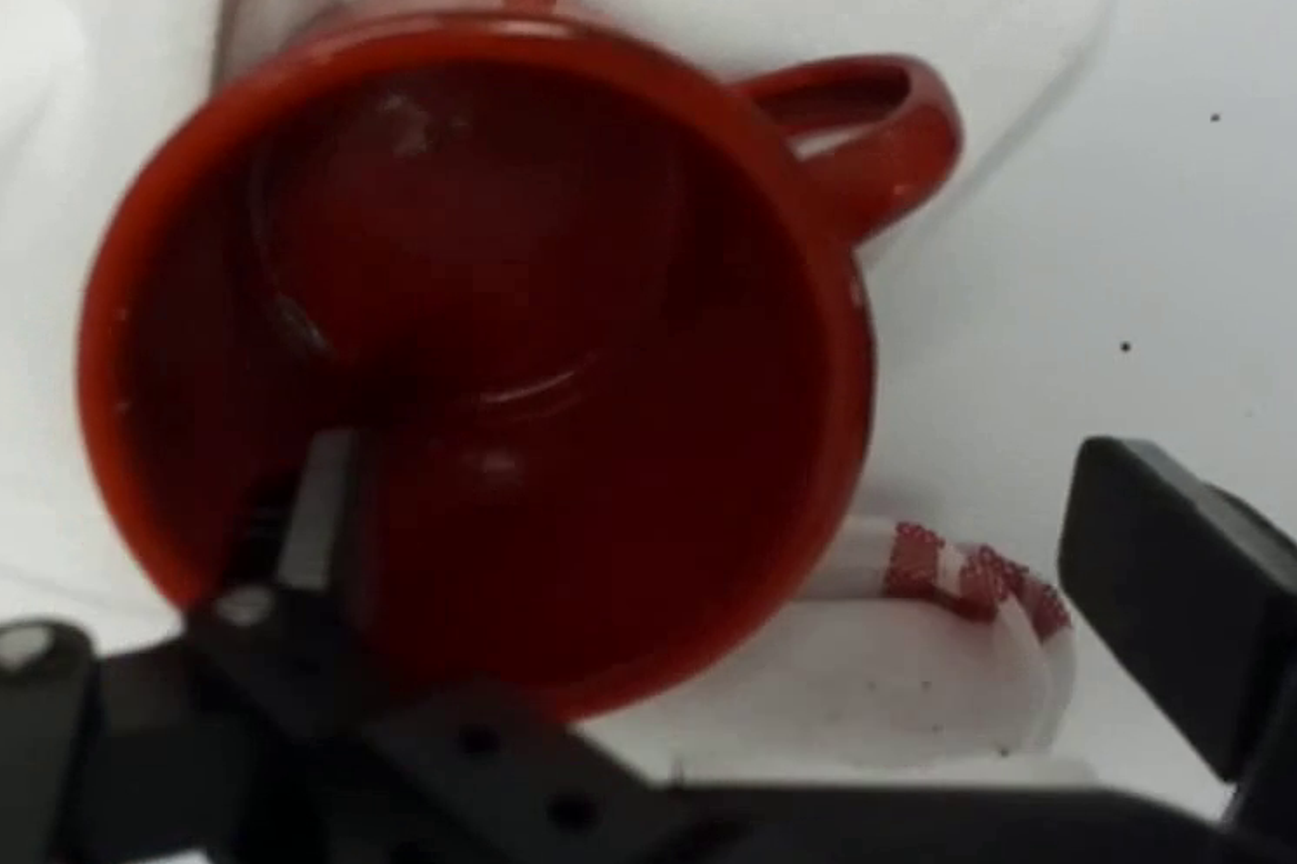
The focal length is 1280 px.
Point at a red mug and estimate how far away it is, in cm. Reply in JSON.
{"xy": [477, 244], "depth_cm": 21.3}
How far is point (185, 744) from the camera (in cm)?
11.0
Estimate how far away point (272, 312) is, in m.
0.217
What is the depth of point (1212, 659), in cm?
13.2
